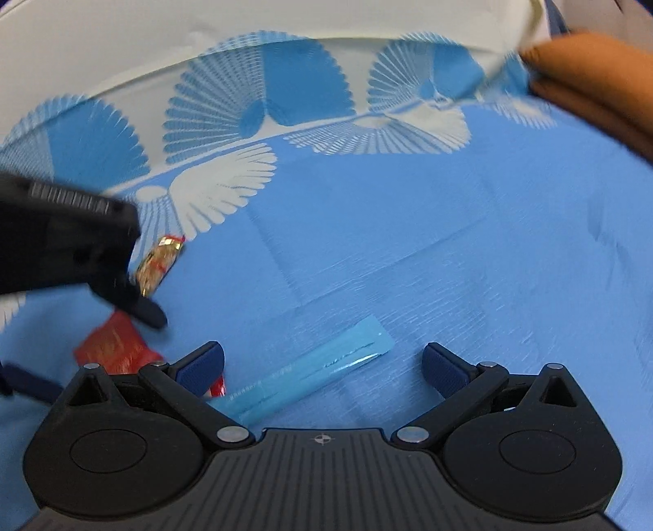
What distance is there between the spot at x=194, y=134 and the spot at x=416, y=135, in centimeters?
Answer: 27.1 cm
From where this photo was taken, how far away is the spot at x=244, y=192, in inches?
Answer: 10.8 in
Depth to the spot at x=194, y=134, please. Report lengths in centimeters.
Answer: 32.5 cm
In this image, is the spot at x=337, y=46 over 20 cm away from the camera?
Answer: yes
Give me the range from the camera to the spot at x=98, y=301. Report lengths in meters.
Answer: 0.191 m
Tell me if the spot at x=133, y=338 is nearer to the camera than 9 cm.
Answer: no
